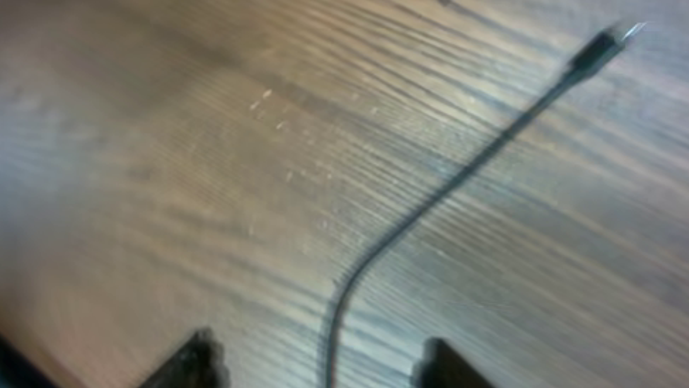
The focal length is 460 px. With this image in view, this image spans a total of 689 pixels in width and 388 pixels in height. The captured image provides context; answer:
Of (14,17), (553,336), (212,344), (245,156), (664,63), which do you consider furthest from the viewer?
(14,17)

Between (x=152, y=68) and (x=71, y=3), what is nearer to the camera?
(x=152, y=68)

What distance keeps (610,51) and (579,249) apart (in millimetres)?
86

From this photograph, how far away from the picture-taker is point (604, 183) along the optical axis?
202 millimetres

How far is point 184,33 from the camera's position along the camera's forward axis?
0.901 feet

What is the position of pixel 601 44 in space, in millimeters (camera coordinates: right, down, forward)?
(109, -63, 197)

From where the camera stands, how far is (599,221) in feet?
0.673

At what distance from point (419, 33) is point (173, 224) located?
0.191 metres

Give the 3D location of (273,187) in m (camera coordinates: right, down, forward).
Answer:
(-0.041, -0.004, 0.264)

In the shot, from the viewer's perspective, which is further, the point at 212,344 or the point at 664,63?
the point at 212,344

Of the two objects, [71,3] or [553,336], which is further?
[71,3]

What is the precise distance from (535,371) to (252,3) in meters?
0.242

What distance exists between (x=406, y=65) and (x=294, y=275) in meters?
0.131

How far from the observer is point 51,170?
0.332m

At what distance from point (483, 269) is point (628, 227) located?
64 mm

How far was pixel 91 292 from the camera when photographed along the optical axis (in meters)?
0.332

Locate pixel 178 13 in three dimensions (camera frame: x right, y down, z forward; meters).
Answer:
(-0.101, -0.110, 0.275)

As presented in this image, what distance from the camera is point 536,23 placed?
0.205 metres

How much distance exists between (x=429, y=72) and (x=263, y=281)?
151mm

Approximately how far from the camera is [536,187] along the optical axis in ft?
0.697

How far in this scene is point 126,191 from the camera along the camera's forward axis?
307 mm

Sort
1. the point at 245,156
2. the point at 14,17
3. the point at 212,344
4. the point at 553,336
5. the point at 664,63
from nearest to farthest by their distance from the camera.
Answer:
the point at 664,63 → the point at 553,336 → the point at 245,156 → the point at 212,344 → the point at 14,17

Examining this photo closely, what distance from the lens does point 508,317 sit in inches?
8.81
